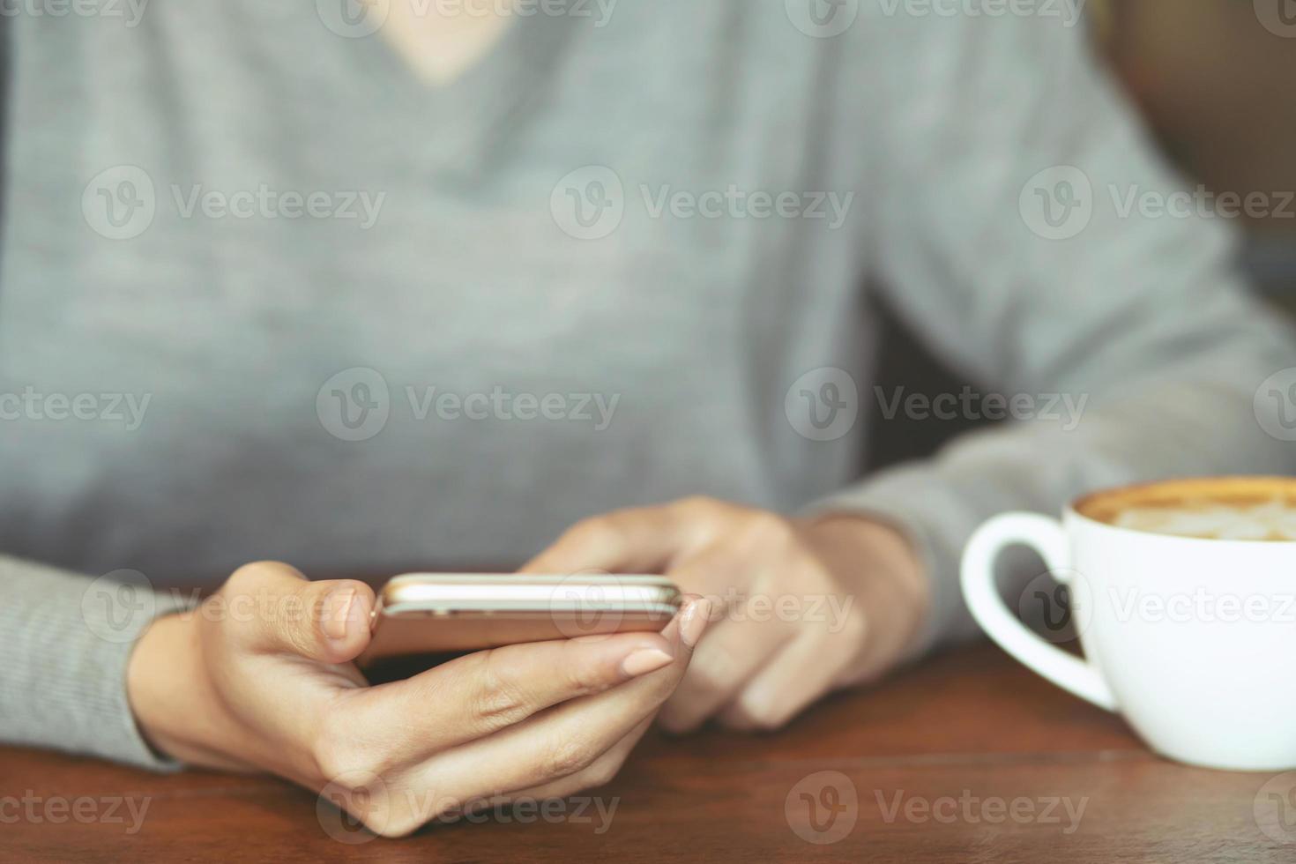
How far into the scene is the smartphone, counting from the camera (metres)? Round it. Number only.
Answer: 0.42
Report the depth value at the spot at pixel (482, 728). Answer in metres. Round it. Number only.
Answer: 0.44
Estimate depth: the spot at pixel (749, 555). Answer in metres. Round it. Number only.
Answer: 0.55
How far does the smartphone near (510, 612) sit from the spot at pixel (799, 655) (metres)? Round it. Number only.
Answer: 0.16
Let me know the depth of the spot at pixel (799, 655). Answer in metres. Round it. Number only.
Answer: 0.55
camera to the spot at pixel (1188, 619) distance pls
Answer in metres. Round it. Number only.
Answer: 0.48
